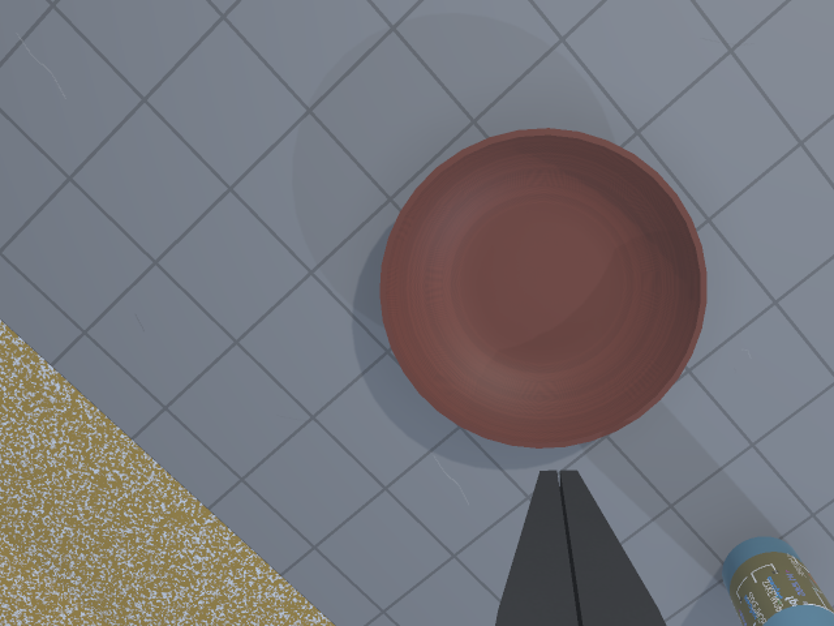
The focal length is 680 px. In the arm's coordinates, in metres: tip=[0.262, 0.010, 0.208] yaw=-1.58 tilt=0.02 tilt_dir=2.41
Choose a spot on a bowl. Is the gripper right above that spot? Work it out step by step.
Bowl: pixel (544, 288)
Spot straight below the gripper: (541, 309)
Error right in the image ≈ 0.002 m
Error up in the image ≈ 0.011 m
Image right, in the arm's axes = (cos(yaw), sin(yaw)) = (cos(-1.58), sin(-1.58)) = (-0.009, -1.000)
Image up, in the arm's axes = (-sin(yaw), cos(yaw)) = (1.000, -0.009)
Move = error right × image right + error up × image up = 0.002 × (-0.009, -1.000) + 0.011 × (1.000, -0.009) = (0.011, -0.002) m
New position = tip + move = (0.262, 0.010) + (0.011, -0.002) = (0.273, 0.008) m
Distance to move = √(0.011² + (-0.002)²) = 0.011 m
Lined up (within 0.02 m)? 0.011 < 0.02, so yes
